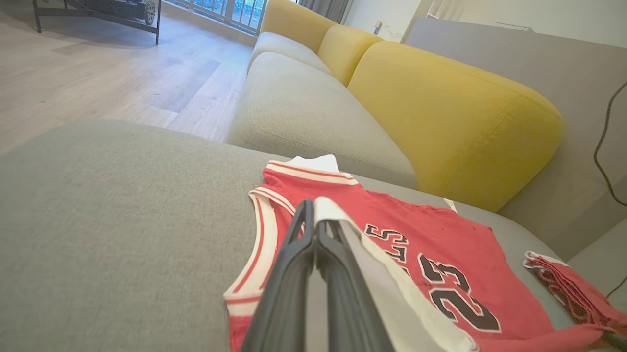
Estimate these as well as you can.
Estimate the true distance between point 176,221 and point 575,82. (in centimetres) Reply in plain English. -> Somewhere around 109.8 centimeters.
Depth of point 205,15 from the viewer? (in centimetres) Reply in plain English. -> The depth is 297.9 centimeters.
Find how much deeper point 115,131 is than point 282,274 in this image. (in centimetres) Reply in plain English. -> by 25.0 centimeters
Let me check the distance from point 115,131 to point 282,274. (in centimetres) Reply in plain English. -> Approximately 37.6 centimeters.
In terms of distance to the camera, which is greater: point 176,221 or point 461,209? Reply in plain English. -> That would be point 461,209.
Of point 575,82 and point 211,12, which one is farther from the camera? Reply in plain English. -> Point 211,12 sits farther back.
